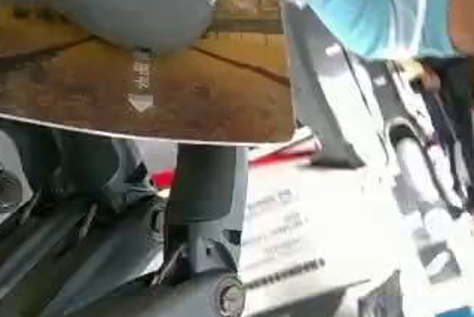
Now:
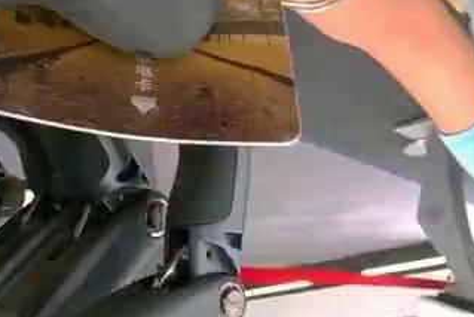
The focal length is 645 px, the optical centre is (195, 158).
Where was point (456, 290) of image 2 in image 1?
[324, 154]
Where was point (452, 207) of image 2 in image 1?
[307, 82]
